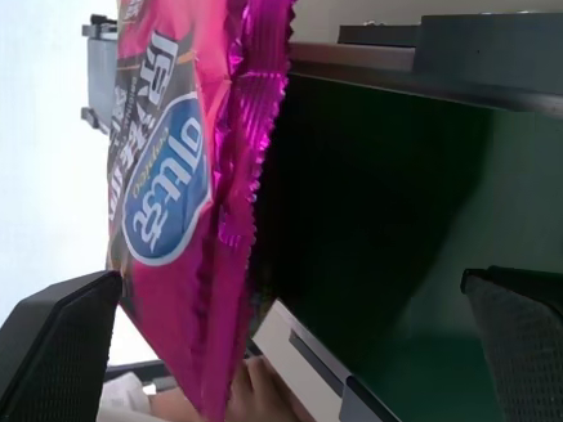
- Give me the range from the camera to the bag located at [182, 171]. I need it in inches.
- About 4.7in.
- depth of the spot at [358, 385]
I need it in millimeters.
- About 147mm.
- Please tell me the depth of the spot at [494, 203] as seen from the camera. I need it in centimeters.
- About 10.5cm.
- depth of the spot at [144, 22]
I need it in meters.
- About 0.160m.
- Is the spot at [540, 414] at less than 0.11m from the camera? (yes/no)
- Yes.
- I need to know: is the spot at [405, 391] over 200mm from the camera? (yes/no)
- No.
